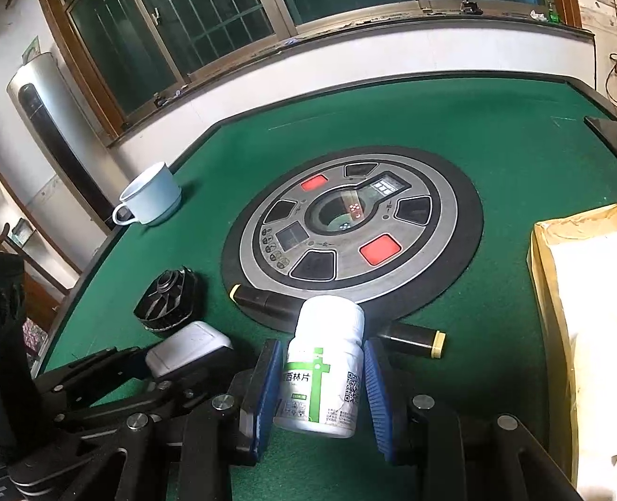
Q: What's the distance between the yellow-rimmed box near (548, 286) and the white pill bottle near (322, 371) in cm?
A: around 11.4 cm
Q: What's the distance between the surface at (222, 35) and the surface at (409, 91) in cm?
A: around 132.0 cm
Q: What's the distance between the surface at (491, 331) and the surface at (185, 136) in cm?
A: around 167.2 cm
Q: What's the distance between the surface at (242, 56) and the surface at (386, 475) in cm?
A: around 159.2 cm
Q: What's the depth to the yellow-rimmed box near (548, 286) in cm?
A: around 10.3 cm
Q: Which one is less deep in the scene, the white pill bottle near (322, 371) or the surface at (207, 213)?
A: the white pill bottle near (322, 371)
